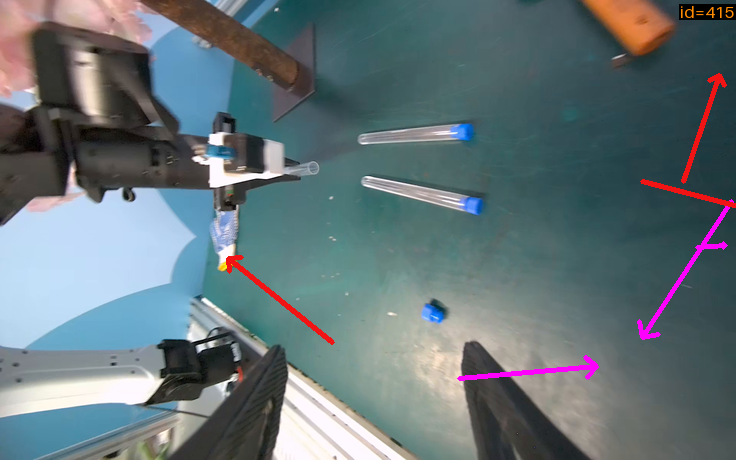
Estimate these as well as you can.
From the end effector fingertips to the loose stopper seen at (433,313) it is 19.3 cm.
